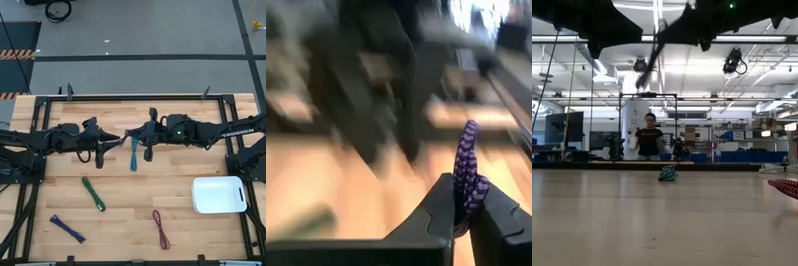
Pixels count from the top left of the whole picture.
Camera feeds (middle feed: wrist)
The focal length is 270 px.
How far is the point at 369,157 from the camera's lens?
13.6 centimetres

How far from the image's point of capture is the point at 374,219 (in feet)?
1.341

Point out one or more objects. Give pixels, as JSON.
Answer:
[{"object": "purple cable", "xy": [467, 166]}]

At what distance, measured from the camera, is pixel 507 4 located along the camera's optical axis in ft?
14.423

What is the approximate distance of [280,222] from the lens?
399 millimetres

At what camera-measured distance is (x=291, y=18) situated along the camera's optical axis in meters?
0.161

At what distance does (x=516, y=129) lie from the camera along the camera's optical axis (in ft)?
2.121

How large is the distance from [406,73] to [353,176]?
35.1cm

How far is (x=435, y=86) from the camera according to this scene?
0.171 meters

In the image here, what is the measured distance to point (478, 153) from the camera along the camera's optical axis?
0.574 metres

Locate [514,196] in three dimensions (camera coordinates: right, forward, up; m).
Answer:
(0.215, 0.465, -0.120)

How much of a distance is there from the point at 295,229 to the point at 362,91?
1.023ft

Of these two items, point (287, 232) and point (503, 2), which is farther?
point (503, 2)

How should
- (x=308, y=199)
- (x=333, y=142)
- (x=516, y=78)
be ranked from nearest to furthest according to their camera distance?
(x=308, y=199), (x=333, y=142), (x=516, y=78)

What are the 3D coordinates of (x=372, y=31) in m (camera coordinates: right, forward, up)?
(-0.016, 0.172, 0.064)

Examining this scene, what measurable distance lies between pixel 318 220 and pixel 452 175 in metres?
0.357

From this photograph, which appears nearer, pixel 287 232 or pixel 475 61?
pixel 475 61

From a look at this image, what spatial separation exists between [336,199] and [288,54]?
31.8 cm
